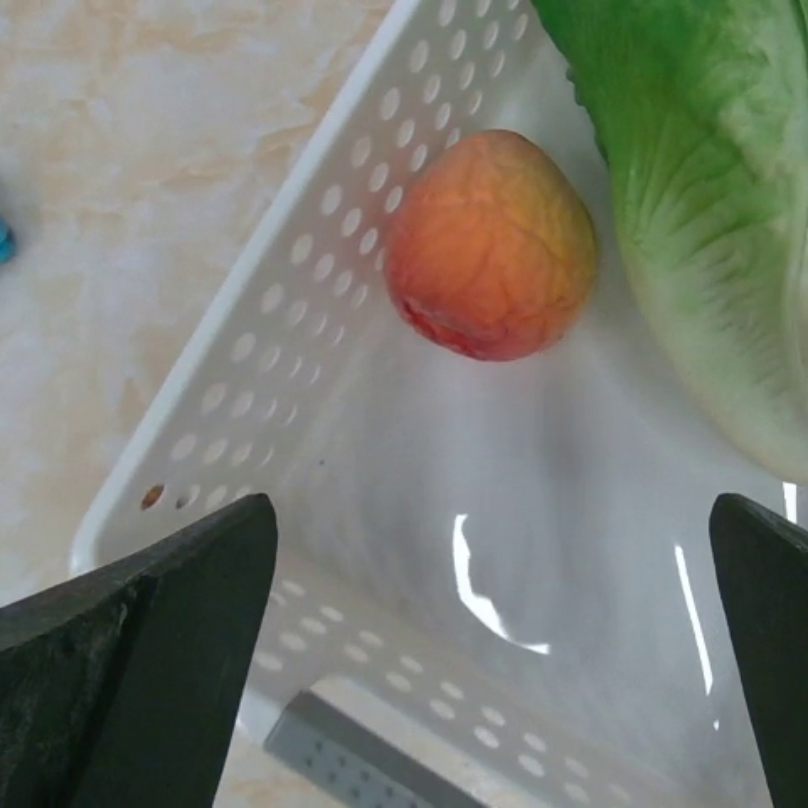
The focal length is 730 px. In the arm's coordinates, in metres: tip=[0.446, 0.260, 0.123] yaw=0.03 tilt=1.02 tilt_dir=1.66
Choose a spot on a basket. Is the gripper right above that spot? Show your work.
Basket: at (494, 601)
Where the gripper would land: (526, 512)
Error right in the image ~ -0.011 m
Error up in the image ~ -0.030 m
Image right, in the arm's axes = (cos(yaw), sin(yaw)) = (cos(0.03), sin(0.03)) = (1.000, 0.030)
Image up, in the arm's axes = (-sin(yaw), cos(yaw)) = (-0.030, 1.000)
Move = error right * image right + error up * image up = -0.011 * (1.000, 0.030) + (-0.030) * (-0.030, 1.000) = (-0.010, -0.030) m
New position = tip + move = (0.446, 0.260) + (-0.010, -0.030) = (0.436, 0.230) m
Distance to move = sqrt((-0.010)**2 + (-0.030)**2) = 0.032 m
Lined up (within 0.02 m)? 0.032 >= 0.02, so no
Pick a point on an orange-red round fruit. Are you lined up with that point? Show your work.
Orange-red round fruit: at (494, 236)
Where the gripper would land: (526, 512)
Error right in the image ~ -0.004 m
Error up in the image ~ 0.073 m
Image right, in the arm's axes = (cos(yaw), sin(yaw)) = (cos(0.03), sin(0.03)) = (1.000, 0.030)
Image up, in the arm's axes = (-sin(yaw), cos(yaw)) = (-0.030, 1.000)
Move = error right * image right + error up * image up = -0.004 * (1.000, 0.030) + 0.073 * (-0.030, 1.000) = (-0.006, 0.073) m
New position = tip + move = (0.446, 0.260) + (-0.006, 0.073) = (0.440, 0.333) m
Distance to move = sqrt((-0.006)**2 + 0.073**2) = 0.073 m
Lined up (within 0.02 m)? 0.073 >= 0.02, so no
